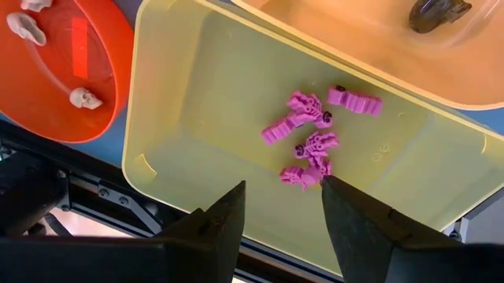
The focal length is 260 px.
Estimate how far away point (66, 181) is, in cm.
24.6
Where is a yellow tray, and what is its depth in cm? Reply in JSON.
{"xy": [197, 93], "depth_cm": 19.7}
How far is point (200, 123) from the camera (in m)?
0.210
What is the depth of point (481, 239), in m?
0.221
